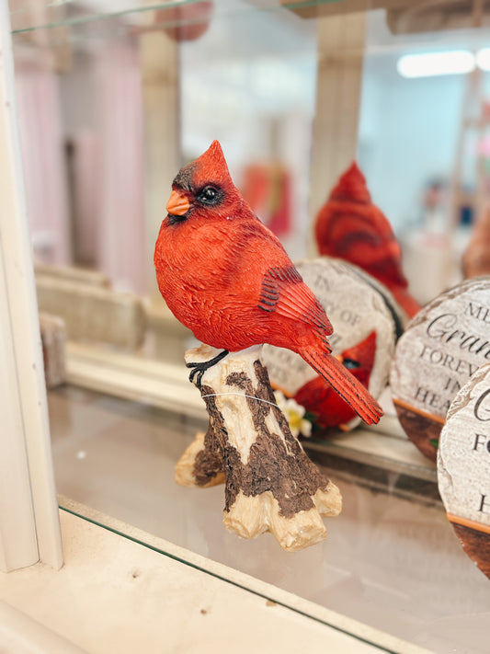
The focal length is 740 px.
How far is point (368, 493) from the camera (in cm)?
45.5
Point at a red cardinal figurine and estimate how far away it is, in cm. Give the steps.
Location: (240, 279)
Edges: (174, 179), (370, 422)
Size in pixels = sqrt((370 - 174)**2 + (422 - 179)**2) = 312 px
Real size ~ 15.4 cm
Distance from the camera = focal length * real size / size in pixels = 740 * 15.4 / 312 = 36.5 cm
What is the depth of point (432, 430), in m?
0.436
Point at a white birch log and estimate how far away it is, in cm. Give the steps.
Location: (255, 455)
Edges: (199, 347), (302, 547)
Size in pixels = sqrt((302 - 199)**2 + (547 - 347)**2) = 225 px
Real size ~ 12.1 cm
Distance from the camera = focal length * real size / size in pixels = 740 * 12.1 / 225 = 39.8 cm
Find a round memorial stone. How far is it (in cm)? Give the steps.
Location: (348, 339)
Edges: (317, 422), (363, 273)
Size in pixels = sqrt((363 - 317)**2 + (422 - 273)**2) = 156 px
Real size ~ 10.1 cm
Distance from the camera = focal length * real size / size in pixels = 740 * 10.1 / 156 = 47.9 cm
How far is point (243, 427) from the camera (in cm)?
39.3
